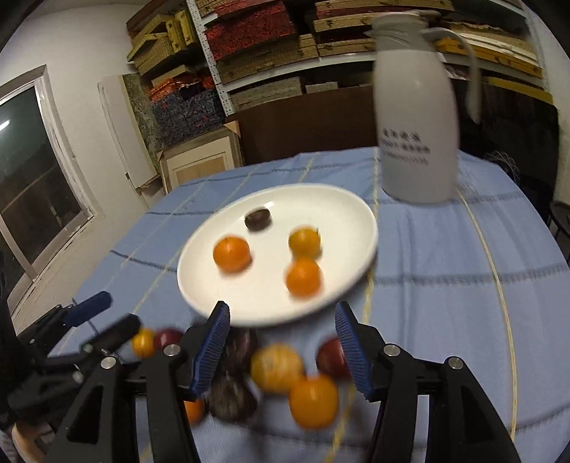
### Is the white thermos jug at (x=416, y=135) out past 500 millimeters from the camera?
nope

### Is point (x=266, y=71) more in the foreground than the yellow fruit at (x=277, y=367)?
nope

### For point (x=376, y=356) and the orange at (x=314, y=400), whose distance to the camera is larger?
the orange at (x=314, y=400)

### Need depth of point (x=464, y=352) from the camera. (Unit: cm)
approximately 13.0 centimeters

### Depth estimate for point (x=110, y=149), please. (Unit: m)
approximately 1.054 meters

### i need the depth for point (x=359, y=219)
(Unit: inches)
approximately 11.1 inches

